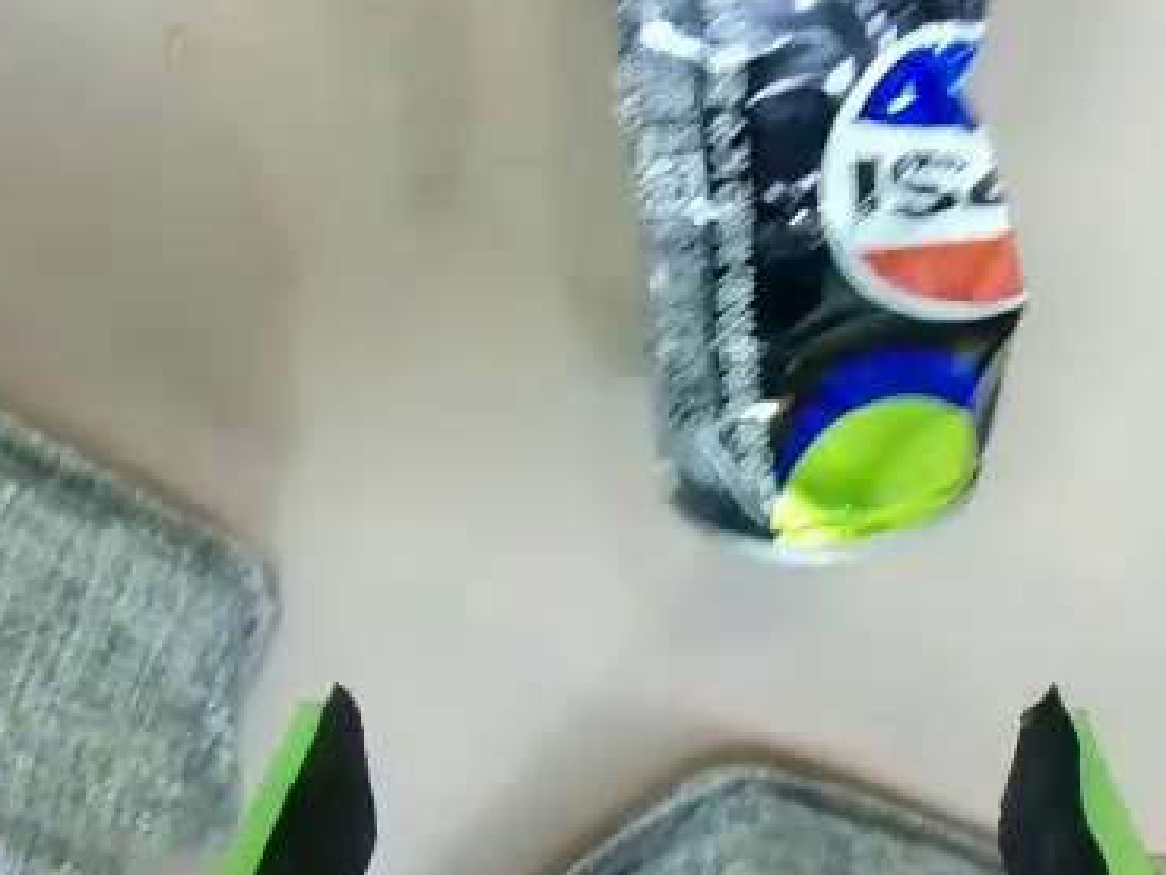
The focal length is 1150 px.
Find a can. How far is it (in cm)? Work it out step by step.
Pixel: (825, 144)
Edges: (619, 119), (974, 106)
Size in the image = √((974 − 619)² + (119 − 106)²) = 355 px
Real size ≈ 4.3 cm
Depth = focal length × real size / size in the image = 1150 × 4.3 / 355 = 13.9 cm
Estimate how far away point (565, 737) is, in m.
0.24
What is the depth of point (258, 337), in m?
0.18
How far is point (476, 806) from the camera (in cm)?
24.9
